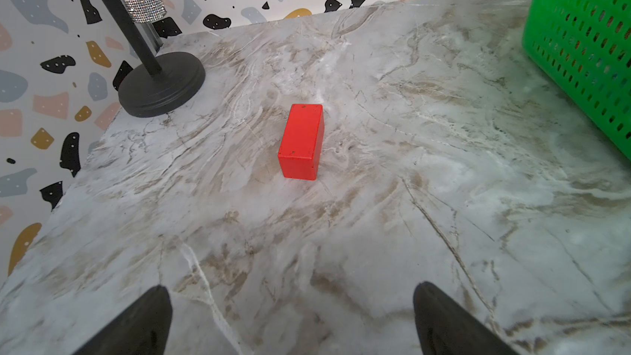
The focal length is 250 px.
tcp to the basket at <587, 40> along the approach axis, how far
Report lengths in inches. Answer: 5.2 in more.
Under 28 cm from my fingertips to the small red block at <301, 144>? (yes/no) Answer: yes
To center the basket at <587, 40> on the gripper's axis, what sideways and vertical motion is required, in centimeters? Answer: Shift 21.1 cm right and 7.5 cm up.
